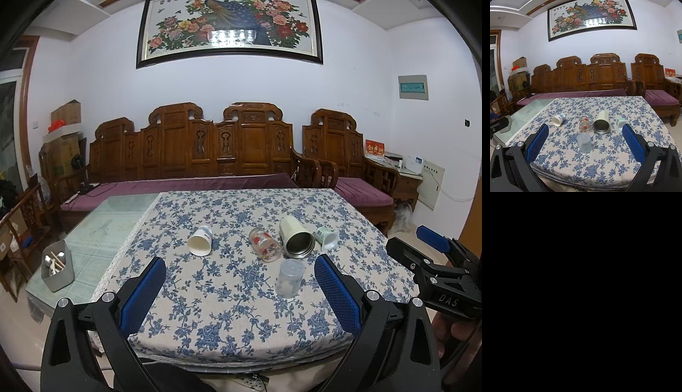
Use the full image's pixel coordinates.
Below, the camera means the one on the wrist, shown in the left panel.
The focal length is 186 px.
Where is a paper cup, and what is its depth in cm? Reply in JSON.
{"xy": [200, 240], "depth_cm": 51.0}
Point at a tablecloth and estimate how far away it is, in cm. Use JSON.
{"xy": [241, 317], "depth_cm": 34.5}
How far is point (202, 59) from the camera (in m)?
1.280
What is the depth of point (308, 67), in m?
1.323
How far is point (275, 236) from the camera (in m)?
0.617
